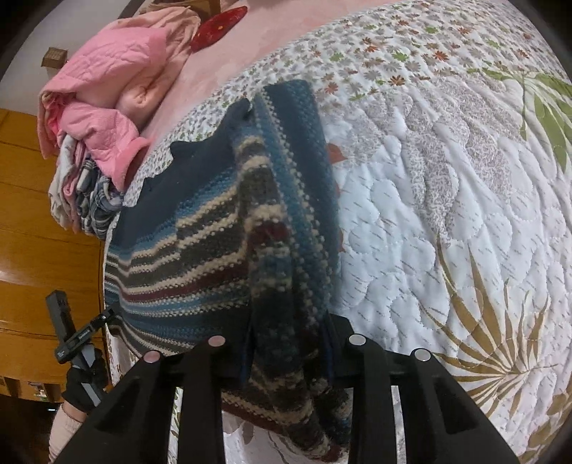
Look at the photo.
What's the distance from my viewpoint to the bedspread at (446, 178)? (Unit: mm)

Close to 90 mm.

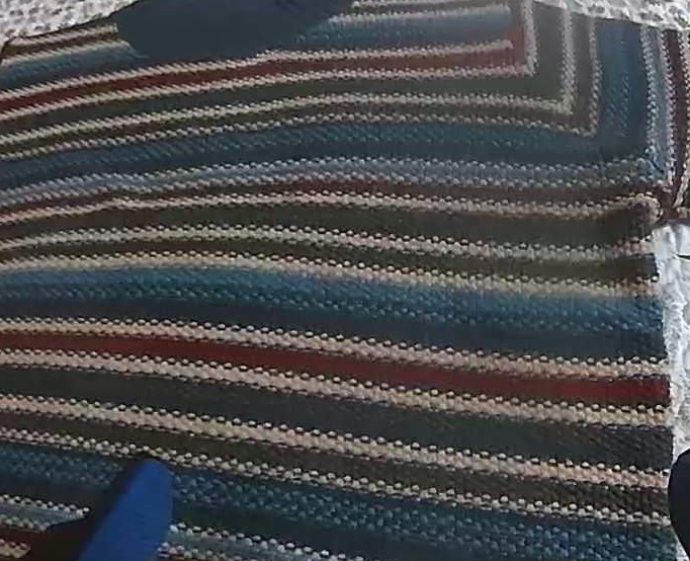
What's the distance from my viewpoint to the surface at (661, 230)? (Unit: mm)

Close to 300 mm.

